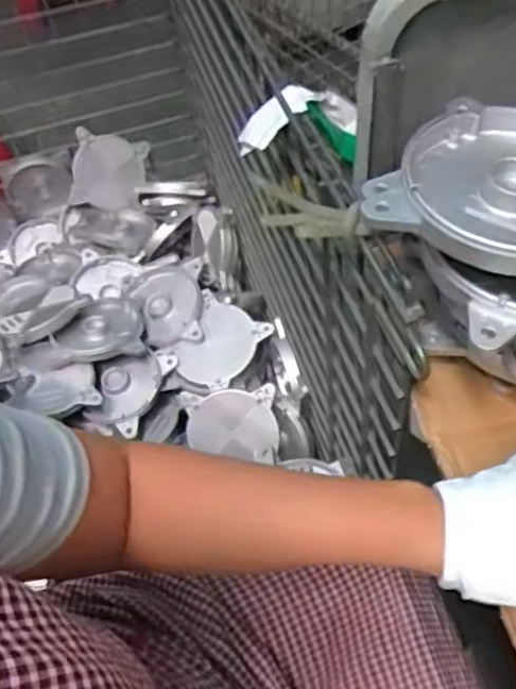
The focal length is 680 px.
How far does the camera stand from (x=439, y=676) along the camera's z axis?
0.57 m

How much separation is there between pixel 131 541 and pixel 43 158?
1.06 metres

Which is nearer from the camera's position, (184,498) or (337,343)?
(184,498)

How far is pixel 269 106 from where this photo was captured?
2.115 feet

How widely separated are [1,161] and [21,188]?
64 mm

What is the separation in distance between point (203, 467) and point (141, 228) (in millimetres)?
968

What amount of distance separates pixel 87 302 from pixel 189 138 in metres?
0.49

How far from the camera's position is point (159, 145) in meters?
1.38

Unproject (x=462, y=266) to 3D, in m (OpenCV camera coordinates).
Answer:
(0.125, -0.047, 0.415)

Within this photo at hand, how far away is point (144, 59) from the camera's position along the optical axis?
124.0cm

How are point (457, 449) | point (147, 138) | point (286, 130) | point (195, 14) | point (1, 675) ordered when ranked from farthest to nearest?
point (147, 138) → point (195, 14) → point (286, 130) → point (457, 449) → point (1, 675)

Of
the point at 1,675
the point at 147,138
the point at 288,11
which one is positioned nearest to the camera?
the point at 1,675

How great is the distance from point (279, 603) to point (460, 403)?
23.0 cm

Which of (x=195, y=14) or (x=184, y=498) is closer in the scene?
(x=184, y=498)

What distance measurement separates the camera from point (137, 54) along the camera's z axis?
123.7 centimetres

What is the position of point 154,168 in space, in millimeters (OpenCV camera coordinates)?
(-211, -358, 1422)

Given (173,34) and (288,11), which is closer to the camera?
(173,34)

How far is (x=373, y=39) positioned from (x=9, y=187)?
1020 mm

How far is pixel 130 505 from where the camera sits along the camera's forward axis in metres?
0.40

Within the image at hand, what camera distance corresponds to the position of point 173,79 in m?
1.26

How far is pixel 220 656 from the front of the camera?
510 millimetres

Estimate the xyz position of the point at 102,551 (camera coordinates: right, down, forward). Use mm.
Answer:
(-93, 124, 403)

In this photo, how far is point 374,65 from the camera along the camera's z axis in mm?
492
